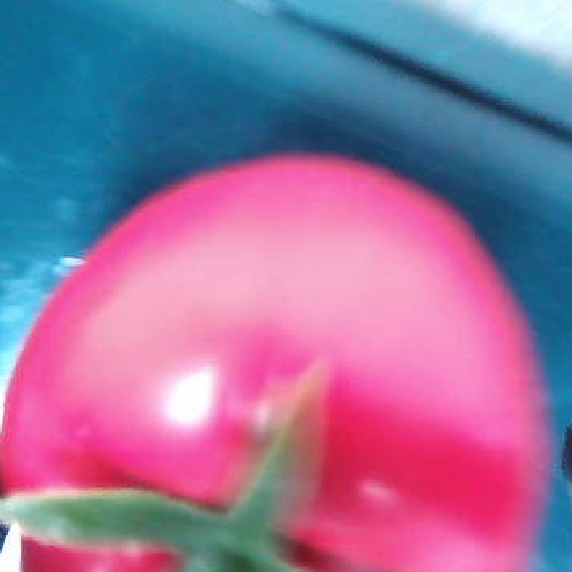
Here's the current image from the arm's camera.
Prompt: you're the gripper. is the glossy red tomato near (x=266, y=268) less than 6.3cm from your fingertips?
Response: Yes

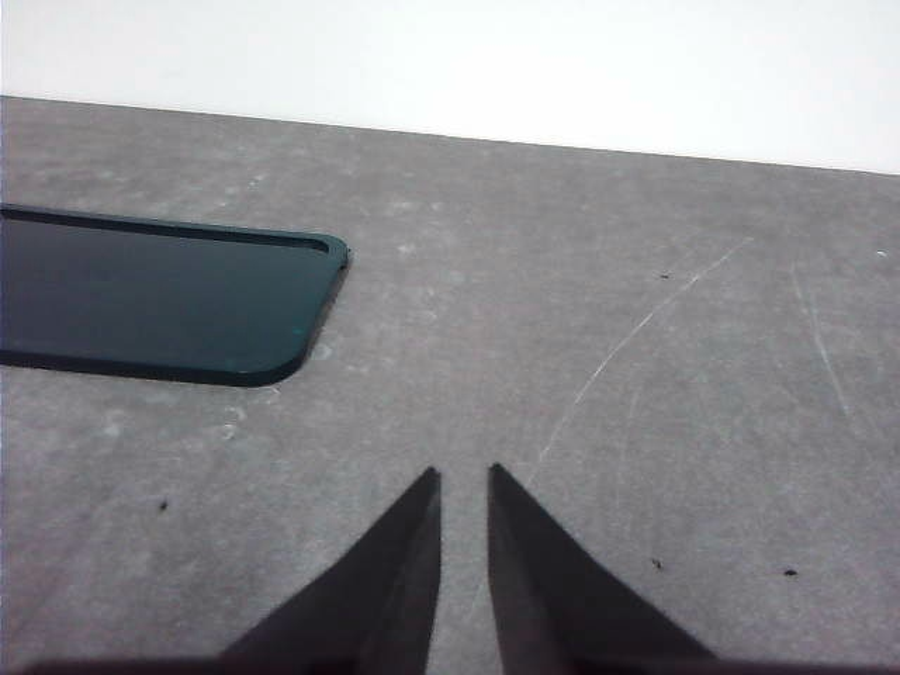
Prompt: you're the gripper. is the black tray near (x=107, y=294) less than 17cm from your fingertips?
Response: No

